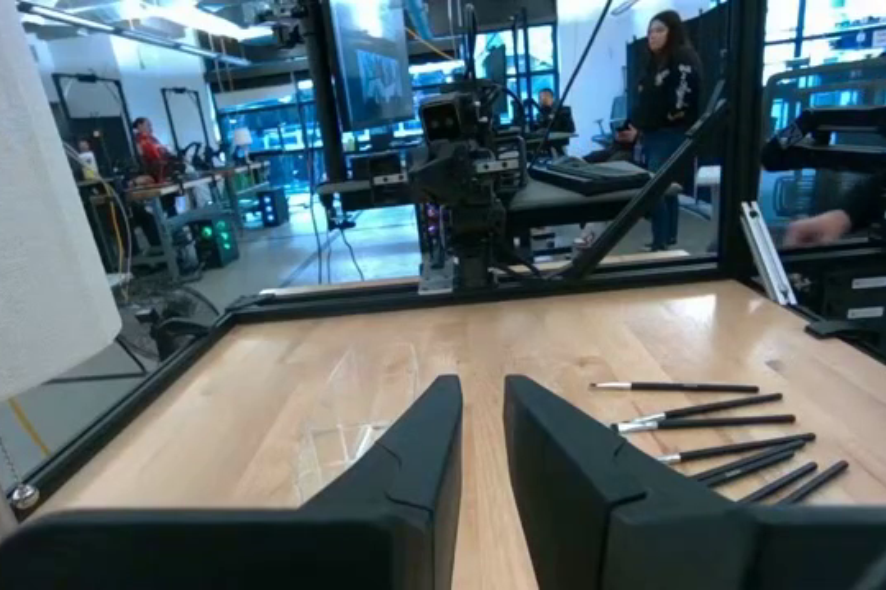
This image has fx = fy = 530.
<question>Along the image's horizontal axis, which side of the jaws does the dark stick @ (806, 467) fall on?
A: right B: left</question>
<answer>A</answer>
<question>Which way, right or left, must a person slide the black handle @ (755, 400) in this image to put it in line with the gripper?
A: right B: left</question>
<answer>B</answer>
